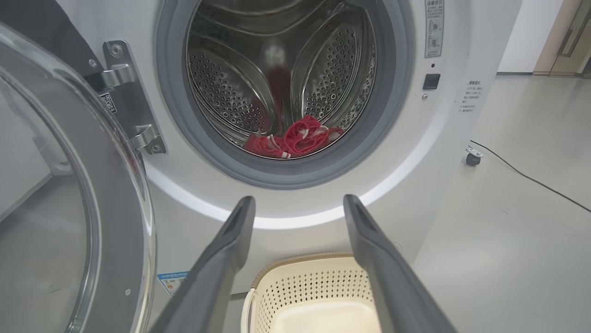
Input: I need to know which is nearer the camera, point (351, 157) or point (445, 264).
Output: point (351, 157)
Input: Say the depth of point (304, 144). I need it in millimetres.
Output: 371mm
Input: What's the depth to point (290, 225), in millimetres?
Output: 359mm
